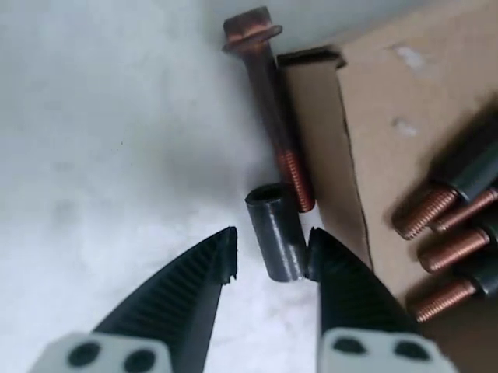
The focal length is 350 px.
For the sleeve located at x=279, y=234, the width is 1.7 centimetres.
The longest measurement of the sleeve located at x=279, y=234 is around 3.8 centimetres.
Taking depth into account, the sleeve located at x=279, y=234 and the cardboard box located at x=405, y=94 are 7.6 centimetres apart.
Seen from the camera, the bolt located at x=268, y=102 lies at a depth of 12.1 centimetres.
